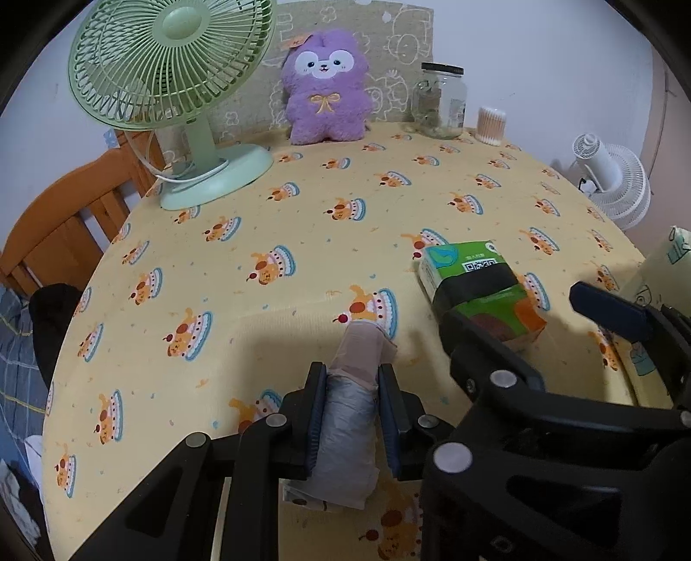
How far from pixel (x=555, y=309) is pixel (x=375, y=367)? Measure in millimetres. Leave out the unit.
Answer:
140
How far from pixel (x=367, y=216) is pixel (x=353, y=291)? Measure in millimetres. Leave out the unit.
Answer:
86
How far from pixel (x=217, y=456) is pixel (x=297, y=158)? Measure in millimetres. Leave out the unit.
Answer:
358
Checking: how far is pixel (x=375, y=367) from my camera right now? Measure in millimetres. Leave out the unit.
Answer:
118
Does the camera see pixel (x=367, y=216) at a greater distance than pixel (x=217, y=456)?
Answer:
Yes
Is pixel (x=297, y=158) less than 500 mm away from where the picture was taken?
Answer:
Yes
